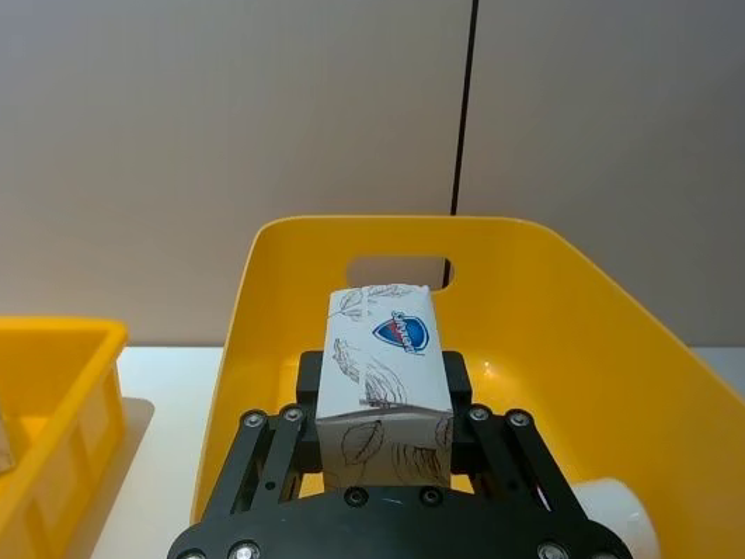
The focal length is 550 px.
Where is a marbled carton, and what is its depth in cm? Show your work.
Position in the image: (383, 372)
Opposite edges: (318, 386), (446, 384)
Size in the image = √((446 − 318)² + (386 − 384)²) = 128 px
Actual size ≈ 3.5 cm
Distance = focal length × actual size ÷ size in the image = 550 × 3.5 ÷ 128 = 15.0 cm
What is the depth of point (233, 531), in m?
0.11
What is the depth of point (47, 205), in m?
0.39
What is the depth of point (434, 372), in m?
0.15
